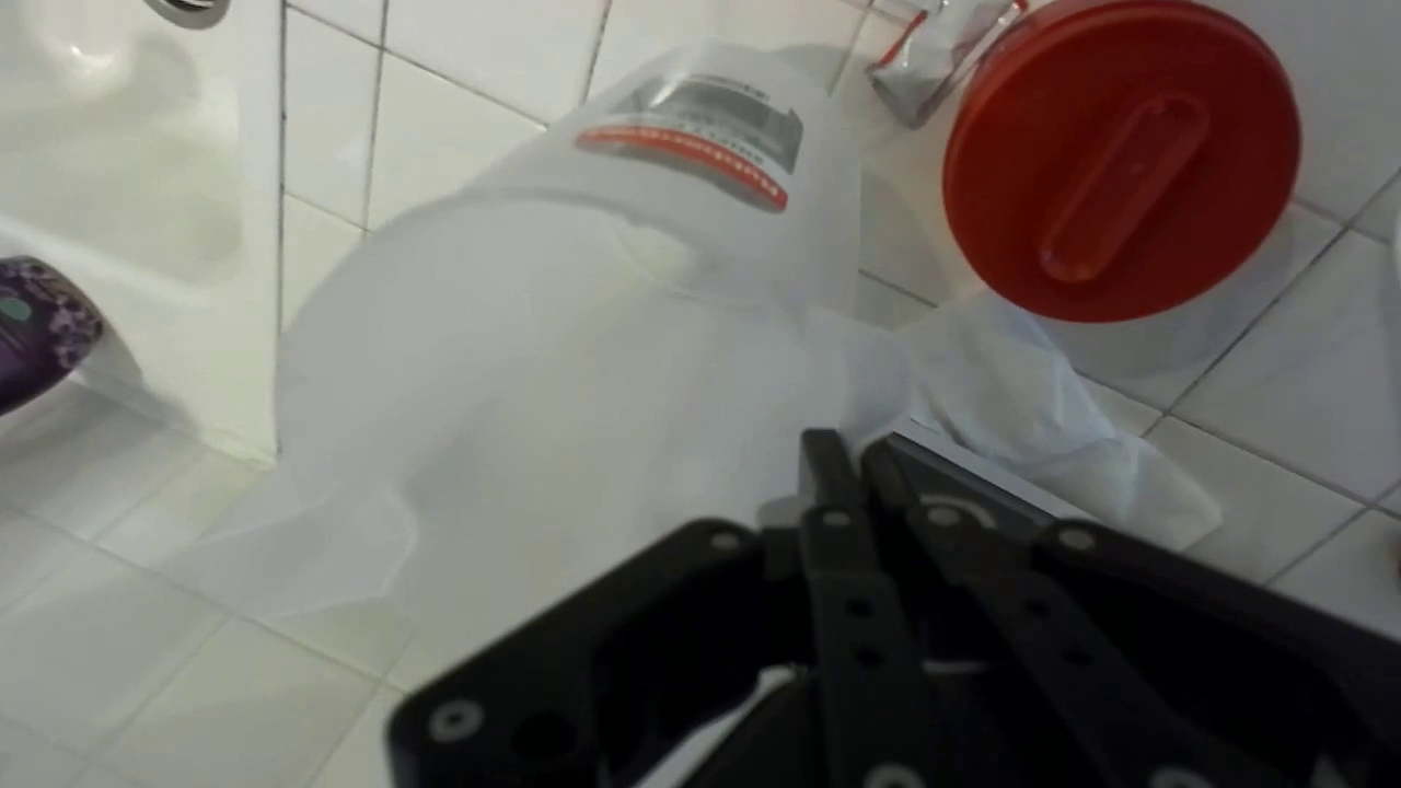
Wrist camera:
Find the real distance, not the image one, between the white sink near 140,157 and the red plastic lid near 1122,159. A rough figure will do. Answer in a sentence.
A string stretched from the white sink near 140,157 to the red plastic lid near 1122,159 would measure 0.75 metres.
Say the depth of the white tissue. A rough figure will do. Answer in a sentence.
The camera's distance to the white tissue comes out to 0.41 metres.
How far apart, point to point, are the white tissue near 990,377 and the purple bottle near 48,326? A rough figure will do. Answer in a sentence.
The white tissue near 990,377 and the purple bottle near 48,326 are 0.62 metres apart.
